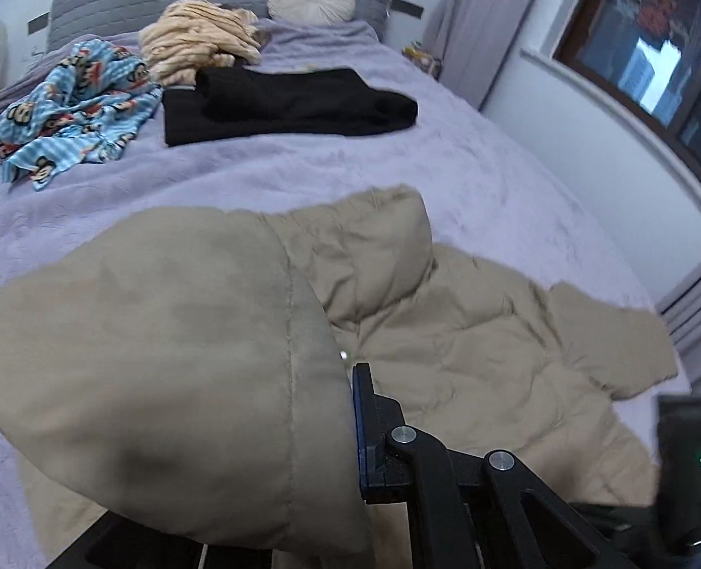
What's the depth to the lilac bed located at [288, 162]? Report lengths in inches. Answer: about 16.4 in
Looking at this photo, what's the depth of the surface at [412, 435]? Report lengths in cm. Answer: about 7.4 cm
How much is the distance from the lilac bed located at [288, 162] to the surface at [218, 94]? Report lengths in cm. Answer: about 17.0 cm
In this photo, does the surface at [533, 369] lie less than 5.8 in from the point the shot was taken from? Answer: no
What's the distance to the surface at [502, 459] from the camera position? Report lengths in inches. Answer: about 2.5 in
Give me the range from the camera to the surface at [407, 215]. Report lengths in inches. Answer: about 11.5 in
